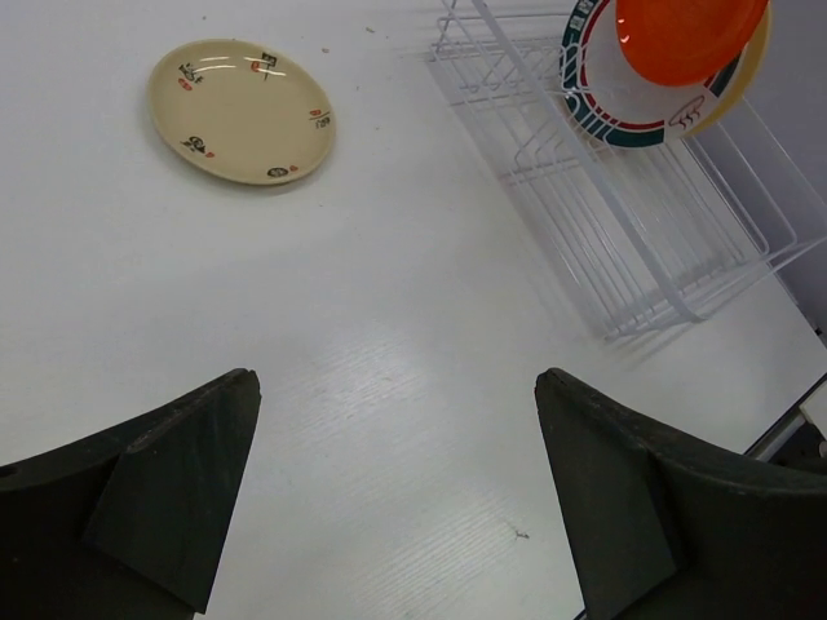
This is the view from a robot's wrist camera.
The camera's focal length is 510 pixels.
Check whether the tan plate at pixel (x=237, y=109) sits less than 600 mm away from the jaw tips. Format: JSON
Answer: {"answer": true}
